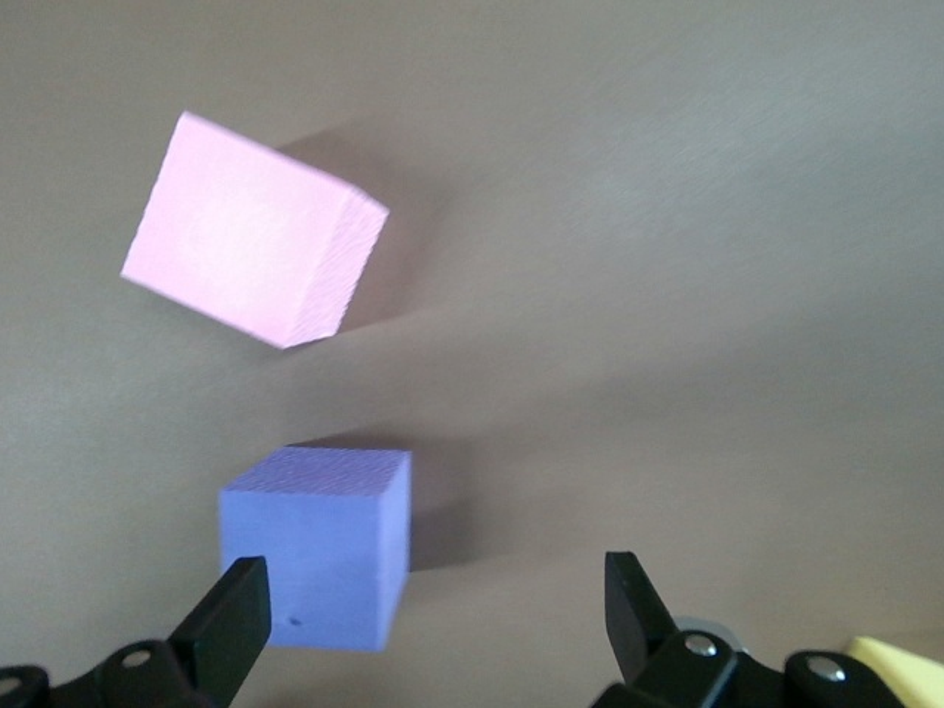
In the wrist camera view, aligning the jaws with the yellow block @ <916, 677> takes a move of 20 centimetres right and 8 centimetres down.
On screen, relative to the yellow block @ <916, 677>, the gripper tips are higher.
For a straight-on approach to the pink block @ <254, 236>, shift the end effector 6 centimetres left and 10 centimetres up.
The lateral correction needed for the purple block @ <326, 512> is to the left.
